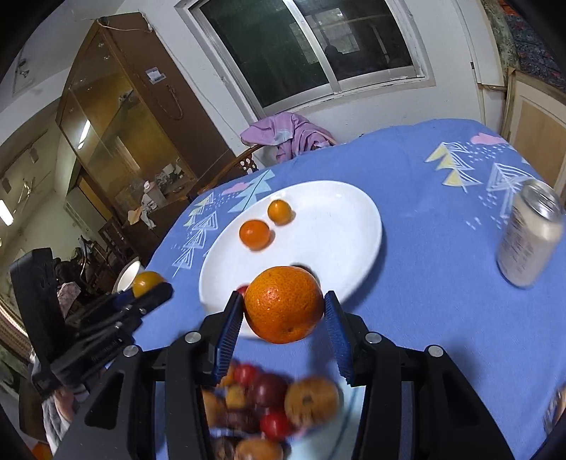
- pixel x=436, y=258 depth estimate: 19.5cm.
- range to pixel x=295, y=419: 12.7cm.
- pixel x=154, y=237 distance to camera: 141.2cm.
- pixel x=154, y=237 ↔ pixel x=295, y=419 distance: 161.8cm.
